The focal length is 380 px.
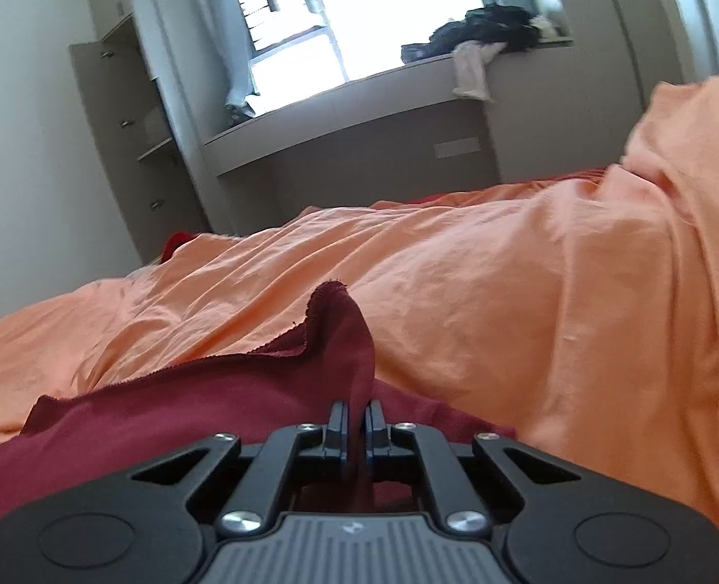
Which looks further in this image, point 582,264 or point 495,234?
point 495,234

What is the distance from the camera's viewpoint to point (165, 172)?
2.219m

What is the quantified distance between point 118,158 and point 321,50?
56.48 inches

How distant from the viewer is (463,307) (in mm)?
248

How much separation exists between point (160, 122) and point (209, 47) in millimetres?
571

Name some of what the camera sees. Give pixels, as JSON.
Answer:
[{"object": "maroon garment", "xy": [346, 351]}]

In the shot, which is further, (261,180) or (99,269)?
(261,180)

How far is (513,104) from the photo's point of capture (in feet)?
4.555

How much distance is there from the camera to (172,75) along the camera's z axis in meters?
1.616

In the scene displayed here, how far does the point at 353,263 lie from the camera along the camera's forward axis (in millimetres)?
428

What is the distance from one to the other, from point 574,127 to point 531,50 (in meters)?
0.380

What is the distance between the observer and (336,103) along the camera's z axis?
5.297 feet

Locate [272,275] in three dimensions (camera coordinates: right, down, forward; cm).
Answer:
(-11.3, -2.3, 49.3)

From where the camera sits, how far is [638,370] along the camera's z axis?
15.7 centimetres

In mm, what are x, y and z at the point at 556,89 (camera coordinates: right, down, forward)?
(830, -874, 1301)

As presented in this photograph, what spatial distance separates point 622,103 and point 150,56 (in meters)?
2.228

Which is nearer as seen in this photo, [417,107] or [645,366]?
[645,366]

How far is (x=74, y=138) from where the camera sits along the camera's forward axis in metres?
1.586
